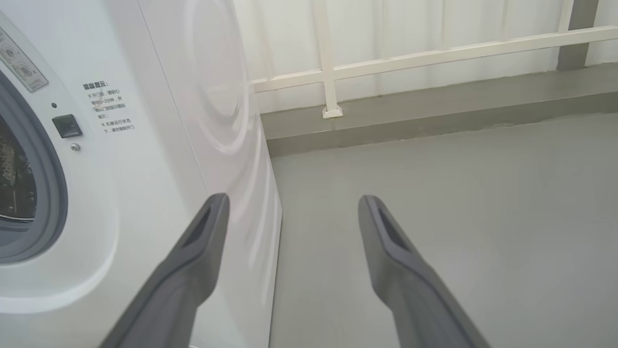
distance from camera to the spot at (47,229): 14.3 inches
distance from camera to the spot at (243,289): 18.4 inches
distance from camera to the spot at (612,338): 20.2 inches
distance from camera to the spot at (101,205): 13.6 inches
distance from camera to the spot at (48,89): 11.0 inches
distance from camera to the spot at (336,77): 46.8 inches
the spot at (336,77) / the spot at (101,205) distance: 38.6 inches
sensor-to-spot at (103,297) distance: 15.7 inches
